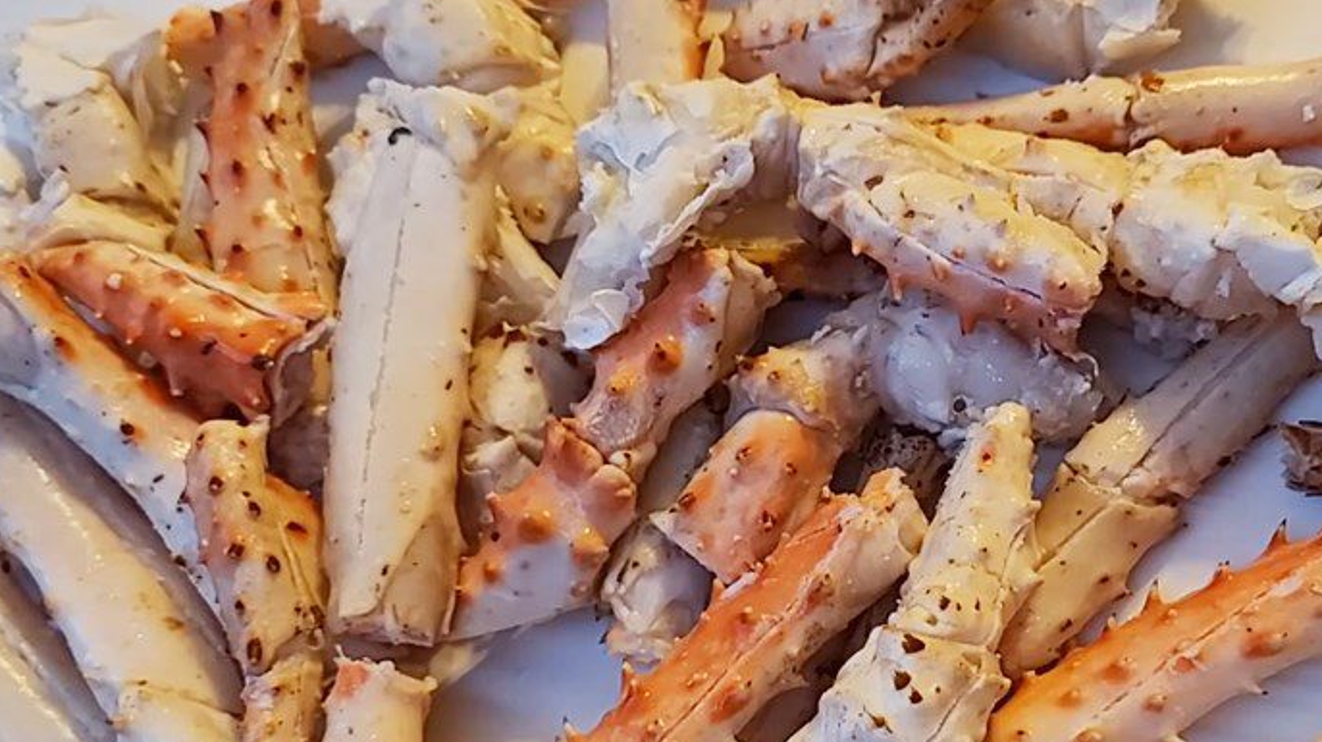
Tell me how long the white crab meat at (405,365) is, end to end. Roughly is fine.

114 millimeters.

How broad is the white crab meat at (405,365)? Roughly is fine.

27 millimeters.

At what distance from the camera does the crab shell at (681,737) appear? Roughly is fine.

498 millimeters.

Not the pixel distance, the real one: how far is the white crab meat at (405,365) from the crab shell at (681,737)? Roughly is fine.

104 millimeters.

